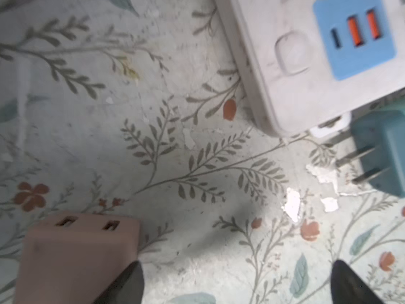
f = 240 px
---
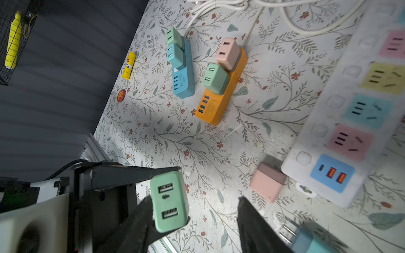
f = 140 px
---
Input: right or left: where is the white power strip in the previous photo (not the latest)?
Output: Right
